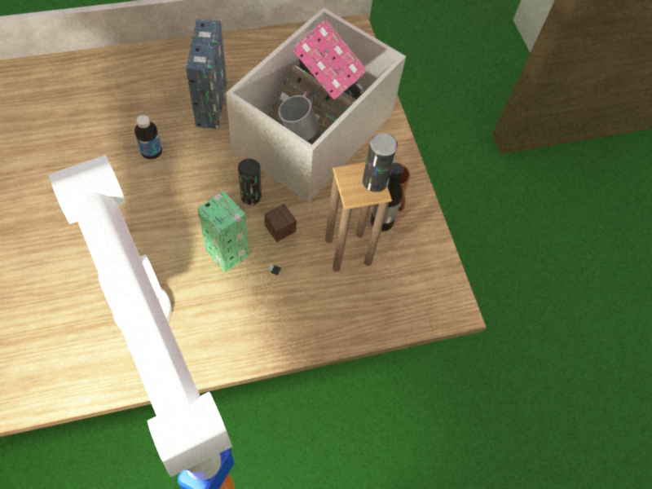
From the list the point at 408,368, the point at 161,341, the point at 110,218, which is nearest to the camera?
the point at 161,341

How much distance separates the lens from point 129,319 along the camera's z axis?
106.9 cm

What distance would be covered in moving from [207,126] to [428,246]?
0.670 metres

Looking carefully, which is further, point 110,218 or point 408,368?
point 408,368

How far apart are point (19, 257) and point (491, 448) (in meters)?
1.452

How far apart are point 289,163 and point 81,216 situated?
0.575 metres

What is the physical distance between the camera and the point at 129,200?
5.341 feet

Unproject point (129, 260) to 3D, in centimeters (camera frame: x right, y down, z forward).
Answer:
(-33.6, 2.7, 110.8)

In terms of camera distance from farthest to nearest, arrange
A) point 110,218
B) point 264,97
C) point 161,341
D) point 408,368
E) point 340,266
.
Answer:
point 408,368, point 264,97, point 340,266, point 110,218, point 161,341

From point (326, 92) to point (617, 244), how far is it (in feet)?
4.452

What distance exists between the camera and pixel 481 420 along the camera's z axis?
2043 millimetres

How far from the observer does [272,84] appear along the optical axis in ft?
5.499

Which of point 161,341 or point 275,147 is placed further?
point 275,147

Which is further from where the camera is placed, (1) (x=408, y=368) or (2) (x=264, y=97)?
(1) (x=408, y=368)

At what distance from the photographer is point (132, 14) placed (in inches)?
70.49

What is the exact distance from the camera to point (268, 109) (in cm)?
174.1

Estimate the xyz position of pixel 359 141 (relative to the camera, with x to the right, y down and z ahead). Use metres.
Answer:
(0.089, -0.273, 1.718)

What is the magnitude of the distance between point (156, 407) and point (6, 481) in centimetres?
114.0

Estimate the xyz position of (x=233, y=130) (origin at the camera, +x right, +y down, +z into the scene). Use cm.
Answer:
(-23.4, -28.7, 164.1)

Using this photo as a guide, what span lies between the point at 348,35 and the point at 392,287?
665 millimetres

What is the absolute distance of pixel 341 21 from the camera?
1667 millimetres

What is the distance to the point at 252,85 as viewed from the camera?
5.215 feet

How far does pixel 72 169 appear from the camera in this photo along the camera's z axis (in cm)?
115.3
